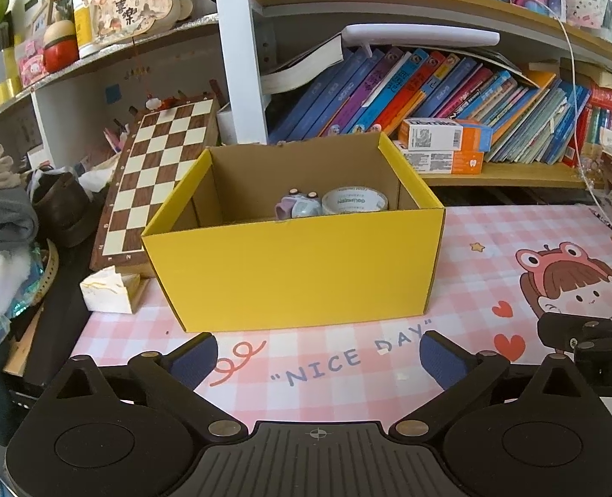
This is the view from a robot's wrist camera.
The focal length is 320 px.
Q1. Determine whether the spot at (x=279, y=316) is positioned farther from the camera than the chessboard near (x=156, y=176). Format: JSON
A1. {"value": false}

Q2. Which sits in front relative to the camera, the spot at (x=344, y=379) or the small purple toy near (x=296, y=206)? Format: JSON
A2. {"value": "spot at (x=344, y=379)"}

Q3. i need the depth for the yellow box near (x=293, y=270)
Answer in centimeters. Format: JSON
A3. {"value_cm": 25.2}

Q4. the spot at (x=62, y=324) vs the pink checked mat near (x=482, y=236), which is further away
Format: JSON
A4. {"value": "pink checked mat near (x=482, y=236)"}

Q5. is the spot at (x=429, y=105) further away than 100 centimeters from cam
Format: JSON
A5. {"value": false}

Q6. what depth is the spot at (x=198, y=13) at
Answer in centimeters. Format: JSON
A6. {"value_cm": 37.1}

